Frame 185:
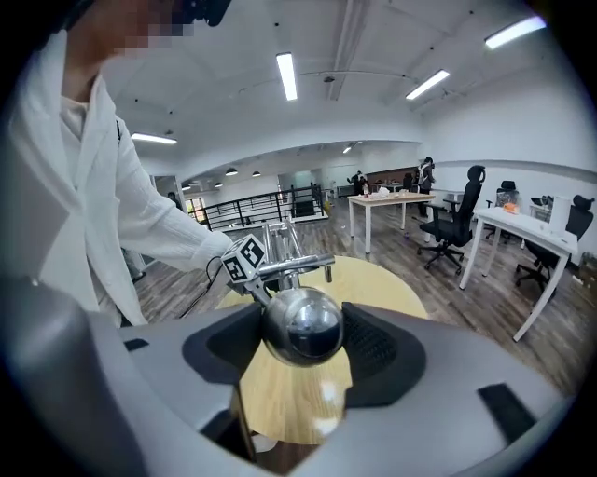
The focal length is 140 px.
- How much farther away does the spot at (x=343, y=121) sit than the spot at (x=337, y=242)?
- Approximately 80 centimetres
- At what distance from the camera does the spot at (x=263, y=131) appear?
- Approximately 352 centimetres
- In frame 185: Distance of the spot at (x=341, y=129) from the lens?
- Approximately 341 centimetres
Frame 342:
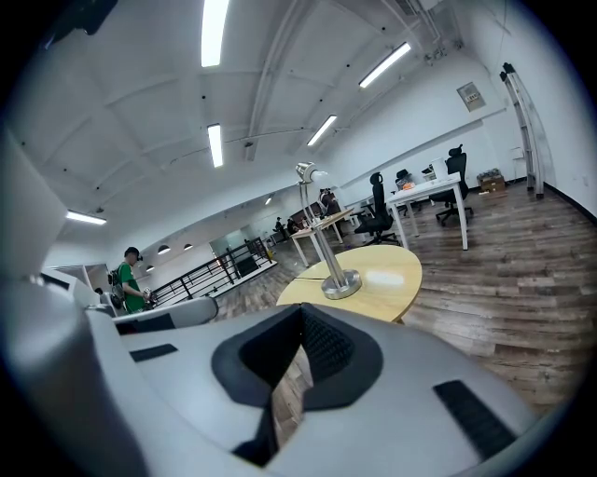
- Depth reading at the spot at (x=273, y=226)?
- Approximately 606 centimetres
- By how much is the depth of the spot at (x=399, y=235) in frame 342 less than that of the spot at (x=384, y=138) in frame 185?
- 103 centimetres
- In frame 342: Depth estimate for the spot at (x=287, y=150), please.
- Approximately 476 centimetres
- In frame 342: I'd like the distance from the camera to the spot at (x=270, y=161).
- Approximately 463 centimetres
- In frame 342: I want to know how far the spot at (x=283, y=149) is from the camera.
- Approximately 455 centimetres
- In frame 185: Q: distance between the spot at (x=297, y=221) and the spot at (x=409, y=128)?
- Approximately 475 centimetres
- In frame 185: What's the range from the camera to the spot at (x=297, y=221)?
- Approximately 434 centimetres
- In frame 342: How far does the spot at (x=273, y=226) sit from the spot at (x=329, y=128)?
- Approximately 436 centimetres
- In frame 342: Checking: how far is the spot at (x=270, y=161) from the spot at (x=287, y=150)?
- Approximately 81 centimetres
